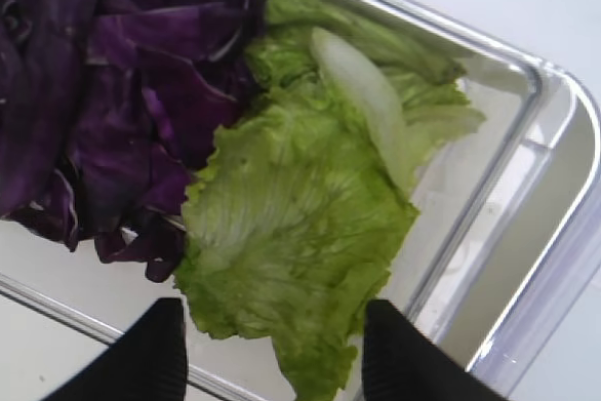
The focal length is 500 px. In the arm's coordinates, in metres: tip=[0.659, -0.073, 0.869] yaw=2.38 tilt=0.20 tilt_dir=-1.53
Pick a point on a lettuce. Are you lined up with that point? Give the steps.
Lettuce: pixel (293, 216)
Going straight down, the gripper lands at: (298, 253)
Error right in the image ≈ -0.002 m
Error up in the image ≈ 0.012 m
Image right, in the arm's axes = (cos(yaw), sin(yaw)) = (cos(2.38), sin(2.38)) = (-0.724, 0.690)
Image up, in the arm's axes = (-sin(yaw), cos(yaw)) = (-0.690, -0.724)
Move = error right × image right + error up × image up = -0.002 × (-0.724, 0.690) + 0.012 × (-0.690, -0.724) = (-0.007, -0.010) m
Target = tip + move = (0.659, -0.073) + (-0.007, -0.010) = (0.652, -0.083) m
Distance to move = √((-0.007)² + (-0.010)²) = 0.012 m
Lined up (within 0.02 m)? 0.012 < 0.02, so yes
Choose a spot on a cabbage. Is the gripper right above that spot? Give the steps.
Cabbage: pixel (79, 104)
Going straight down, the gripper lands at: (298, 253)
Error right in the image ≈ -0.079 m
Error up in the image ≈ 0.051 m
Image right, in the arm's axes = (cos(yaw), sin(yaw)) = (cos(2.38), sin(2.38)) = (-0.724, 0.690)
Image up, in the arm's axes = (-sin(yaw), cos(yaw)) = (-0.690, -0.724)
Move = error right × image right + error up × image up = -0.079 × (-0.724, 0.690) + 0.051 × (-0.690, -0.724) = (0.022, -0.091) m
Target = tip + move = (0.659, -0.073) + (0.022, -0.091) = (0.681, -0.164) m
Distance to move = √(0.022² + (-0.091)²) = 0.094 m
Lined up (within 0.02 m)? 0.094 ≥ 0.02, so no
